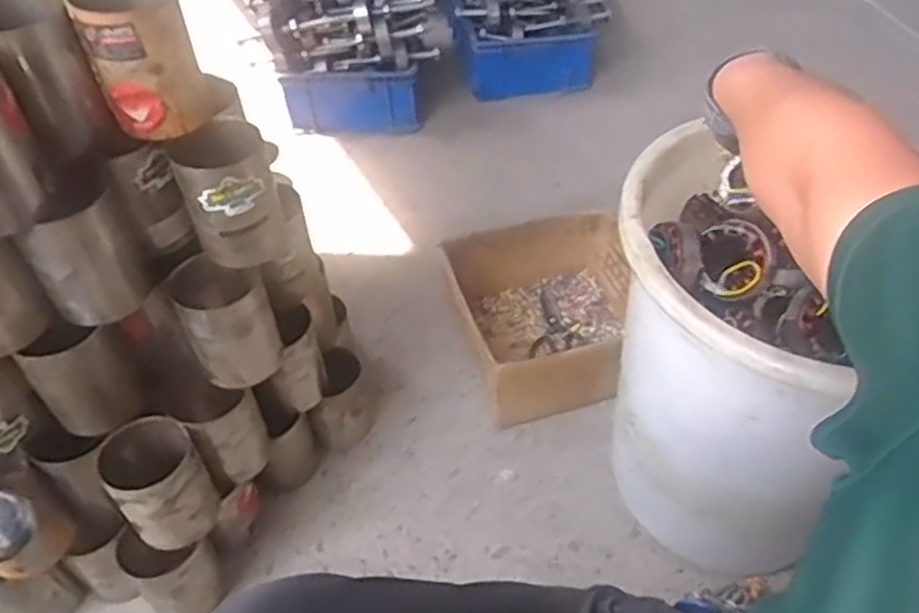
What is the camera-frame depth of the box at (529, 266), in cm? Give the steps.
Opposite edges: (524, 222), (575, 409)
Real span across the line of sight ≈ 31.7 cm
Span in pixels = sqrt((575 - 524)^2 + (409 - 222)^2) = 194 px
Focal length ≈ 760 px
Distance = focal length * real span / span in pixels = 760 * 31.7 / 194 = 124.2 cm
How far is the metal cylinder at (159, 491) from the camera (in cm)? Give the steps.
Opposite edges: (126, 424), (190, 545)
Real span across the line of sight ≈ 15.2 cm
Span in pixels = sqrt((190 - 126)^2 + (545 - 424)^2) = 137 px
Distance = focal length * real span / span in pixels = 760 * 15.2 / 137 = 84.3 cm
